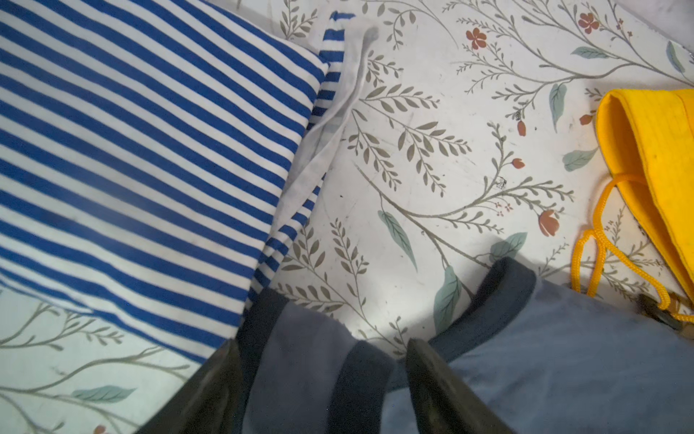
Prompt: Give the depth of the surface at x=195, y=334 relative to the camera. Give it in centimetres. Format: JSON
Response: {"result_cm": 10.0}

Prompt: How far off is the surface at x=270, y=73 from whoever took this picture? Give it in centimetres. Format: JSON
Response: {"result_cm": 12.3}

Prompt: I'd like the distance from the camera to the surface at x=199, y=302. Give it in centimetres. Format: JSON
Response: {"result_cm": 10.2}

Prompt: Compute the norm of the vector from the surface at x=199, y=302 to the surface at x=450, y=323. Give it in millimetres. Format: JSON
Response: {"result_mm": 137}

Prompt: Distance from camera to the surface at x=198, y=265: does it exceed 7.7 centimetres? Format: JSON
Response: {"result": true}

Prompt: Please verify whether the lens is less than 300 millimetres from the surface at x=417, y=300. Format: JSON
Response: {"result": true}

